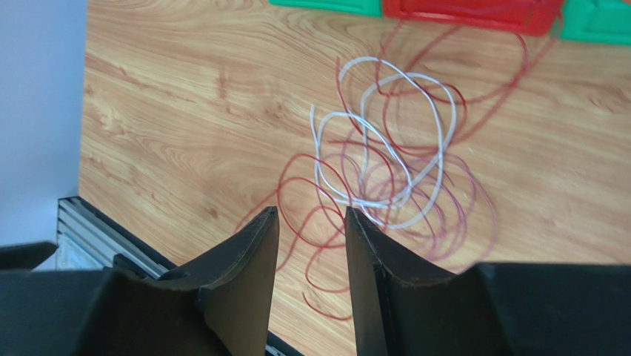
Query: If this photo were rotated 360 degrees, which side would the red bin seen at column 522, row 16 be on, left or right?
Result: right
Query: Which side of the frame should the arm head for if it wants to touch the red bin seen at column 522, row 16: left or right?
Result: right
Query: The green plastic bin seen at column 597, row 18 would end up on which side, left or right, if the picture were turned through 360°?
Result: right
